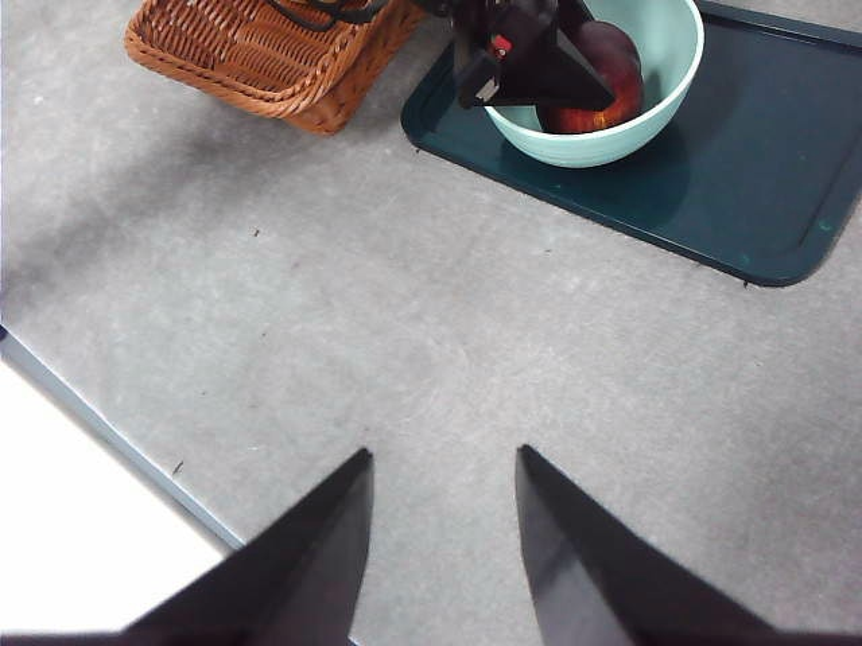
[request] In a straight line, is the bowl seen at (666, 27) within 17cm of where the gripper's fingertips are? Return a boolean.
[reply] false
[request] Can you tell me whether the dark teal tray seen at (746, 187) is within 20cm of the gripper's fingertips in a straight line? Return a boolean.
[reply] false
